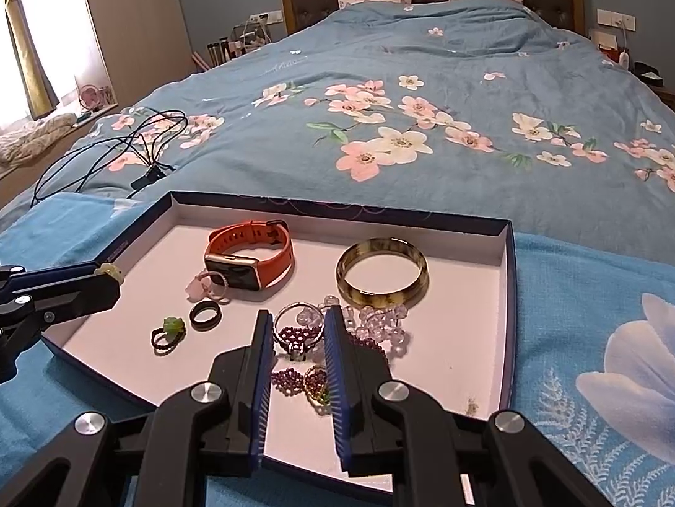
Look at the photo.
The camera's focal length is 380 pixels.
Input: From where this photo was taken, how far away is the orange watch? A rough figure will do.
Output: 10 inches
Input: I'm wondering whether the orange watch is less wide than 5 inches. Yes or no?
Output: yes
